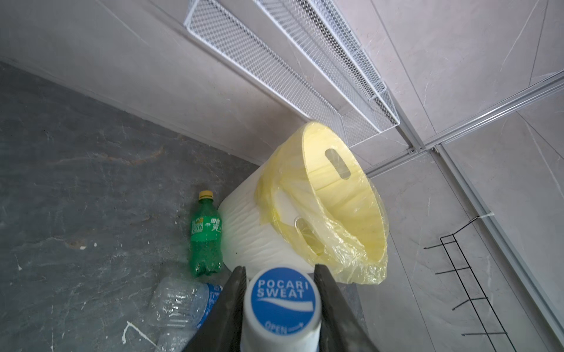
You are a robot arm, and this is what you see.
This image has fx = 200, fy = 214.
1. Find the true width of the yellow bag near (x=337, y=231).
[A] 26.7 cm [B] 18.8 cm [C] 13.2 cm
[A]
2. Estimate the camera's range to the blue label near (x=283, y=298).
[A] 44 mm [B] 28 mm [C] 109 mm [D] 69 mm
[D]
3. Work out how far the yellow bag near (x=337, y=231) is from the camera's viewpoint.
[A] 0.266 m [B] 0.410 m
[A]
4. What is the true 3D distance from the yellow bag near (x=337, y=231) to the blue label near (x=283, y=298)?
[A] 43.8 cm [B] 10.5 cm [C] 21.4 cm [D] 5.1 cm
[C]
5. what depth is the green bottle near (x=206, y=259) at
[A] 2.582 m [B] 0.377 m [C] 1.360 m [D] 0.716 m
[B]
